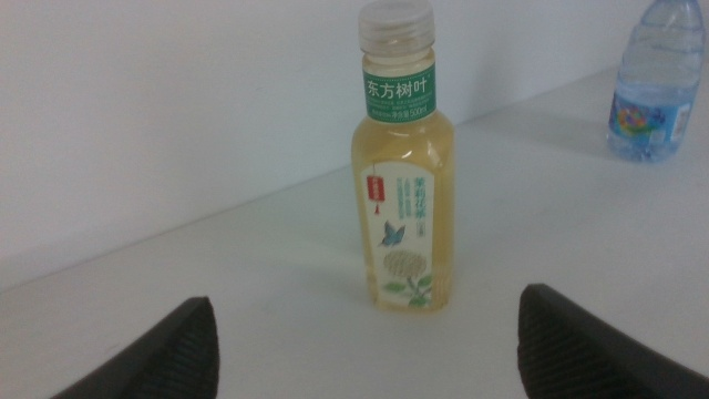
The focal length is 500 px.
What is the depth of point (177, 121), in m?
0.433
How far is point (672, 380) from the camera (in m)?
0.076
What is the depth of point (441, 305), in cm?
35.9
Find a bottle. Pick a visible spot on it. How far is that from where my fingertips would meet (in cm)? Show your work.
Where the fingertips would meet: at (369, 329), depth: about 11.9 cm
Bottle: at (402, 137), depth: about 28.0 cm
Ahead = object depth - fingertip depth = 28.0 - 11.9 = 16.1 cm
Right of the fingertips: about 2.4 cm
Down from the fingertips: about -6.5 cm
Total distance = sqrt(ahead^2 + right^2 + down^2) = sqrt(16.1^2 + 2.4^2 + (-6.5)^2) = 17.5 cm
